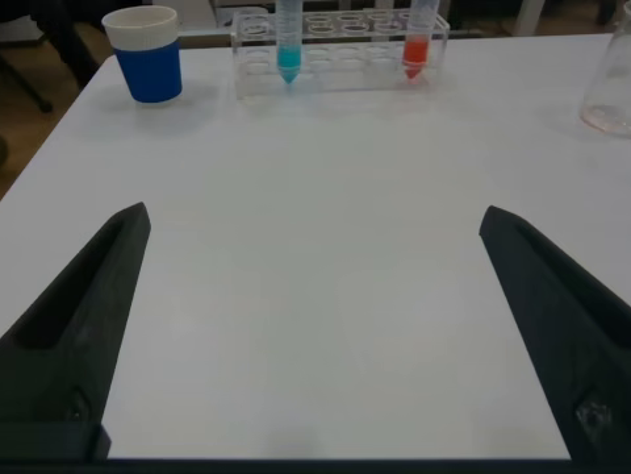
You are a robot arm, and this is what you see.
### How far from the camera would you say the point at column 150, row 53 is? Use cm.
43.1cm or so.

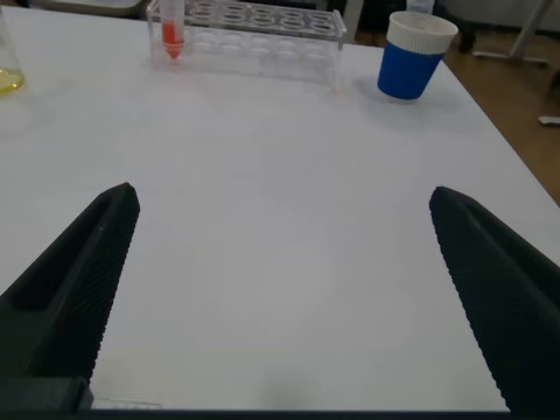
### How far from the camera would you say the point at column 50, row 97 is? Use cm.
40.8cm or so.

